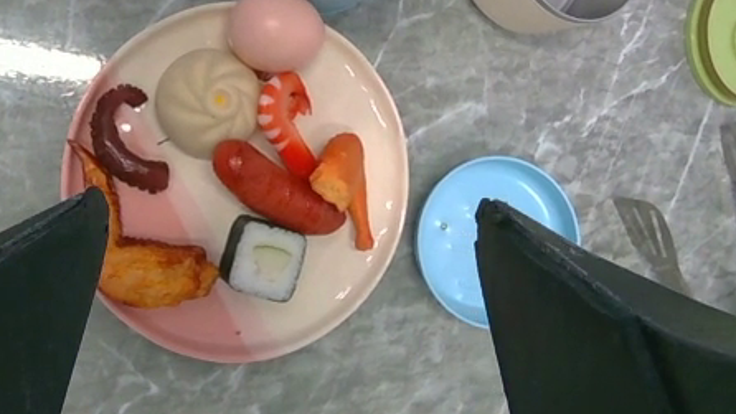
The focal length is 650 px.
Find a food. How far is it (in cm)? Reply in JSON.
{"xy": [208, 91], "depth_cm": 34.0}
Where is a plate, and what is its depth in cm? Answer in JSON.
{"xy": [223, 327], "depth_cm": 37.7}
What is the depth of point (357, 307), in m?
0.420
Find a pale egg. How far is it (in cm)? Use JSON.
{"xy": [274, 25], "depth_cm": 34.9}
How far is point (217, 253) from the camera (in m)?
0.376
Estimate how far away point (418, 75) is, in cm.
43.8
